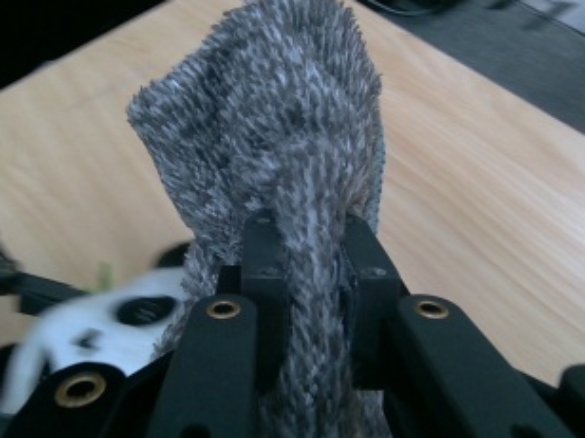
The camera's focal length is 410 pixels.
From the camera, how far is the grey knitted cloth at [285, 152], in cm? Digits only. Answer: 9.5
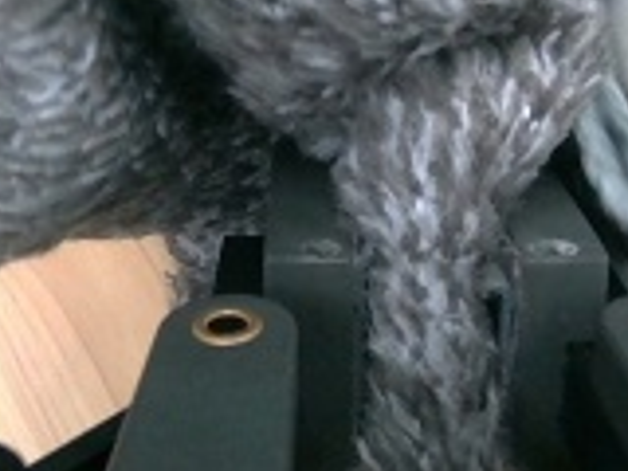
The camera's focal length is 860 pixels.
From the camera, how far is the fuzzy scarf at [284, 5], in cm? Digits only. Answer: 7.9
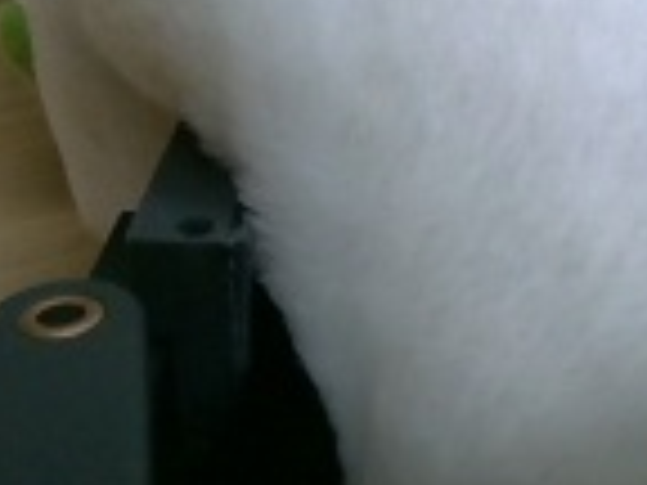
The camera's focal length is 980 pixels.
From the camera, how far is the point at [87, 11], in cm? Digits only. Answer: 9.3
